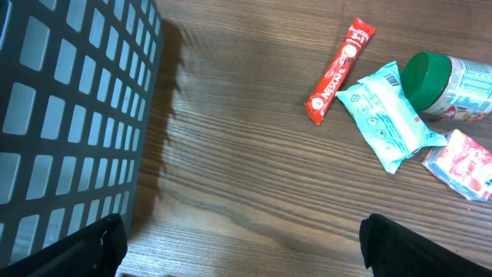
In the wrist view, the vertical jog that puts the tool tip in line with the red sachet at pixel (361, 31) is 0.055 meters up.
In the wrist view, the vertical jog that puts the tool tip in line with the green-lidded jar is 0.010 meters up.
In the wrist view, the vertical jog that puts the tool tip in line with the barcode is 0.007 meters up.
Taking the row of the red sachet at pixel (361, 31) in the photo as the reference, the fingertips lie below it.
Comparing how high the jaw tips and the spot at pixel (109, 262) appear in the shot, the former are higher.
